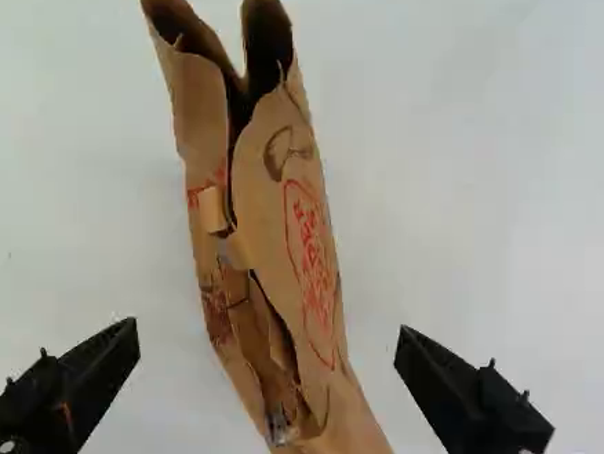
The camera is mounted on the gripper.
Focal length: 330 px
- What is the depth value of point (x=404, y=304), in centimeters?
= 53.9
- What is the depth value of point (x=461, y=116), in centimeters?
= 54.5
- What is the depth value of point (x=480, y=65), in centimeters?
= 54.8
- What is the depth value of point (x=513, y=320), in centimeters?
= 58.2
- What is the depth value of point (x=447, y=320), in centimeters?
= 55.6
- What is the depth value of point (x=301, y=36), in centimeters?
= 48.8
